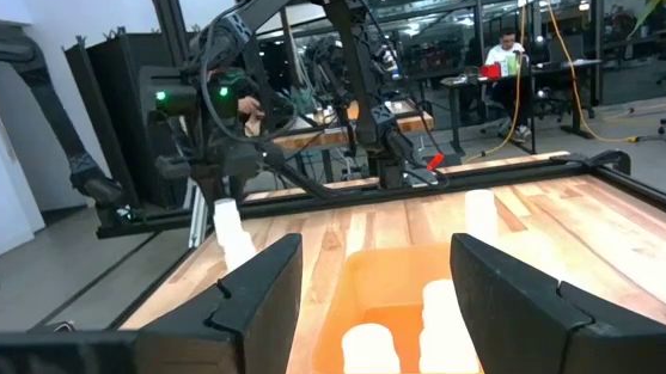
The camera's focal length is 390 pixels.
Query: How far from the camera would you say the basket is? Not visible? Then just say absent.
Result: Approx. 0.30 metres.
